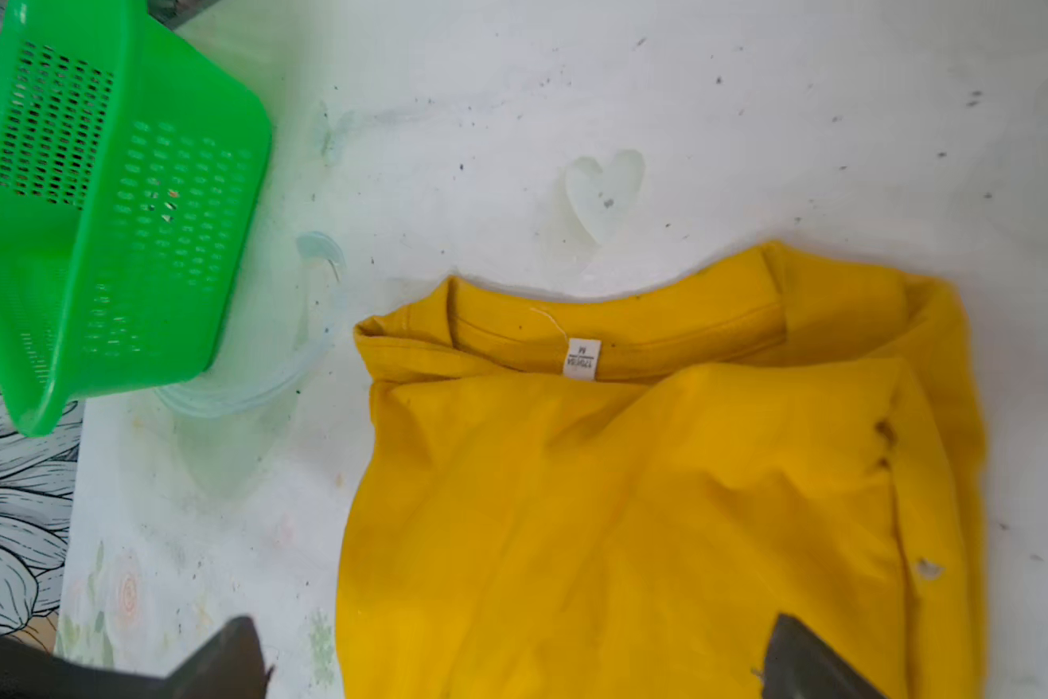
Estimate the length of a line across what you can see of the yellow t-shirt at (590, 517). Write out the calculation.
Real span: about 21.3 cm
Edges: (350, 517), (981, 517)
Span in the image = 981 - 350 = 631 px
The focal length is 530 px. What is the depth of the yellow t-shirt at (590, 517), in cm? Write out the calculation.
Distance from the camera = focal length * real span / span in the image = 530 * 21.3 / 631 = 17.9 cm
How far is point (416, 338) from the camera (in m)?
0.241
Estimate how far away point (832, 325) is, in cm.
14.7
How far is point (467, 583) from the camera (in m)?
0.197
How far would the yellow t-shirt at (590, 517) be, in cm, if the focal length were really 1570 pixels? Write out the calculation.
Distance from the camera = focal length * real span / span in the image = 1570 * 21.3 / 631 = 53.0 cm
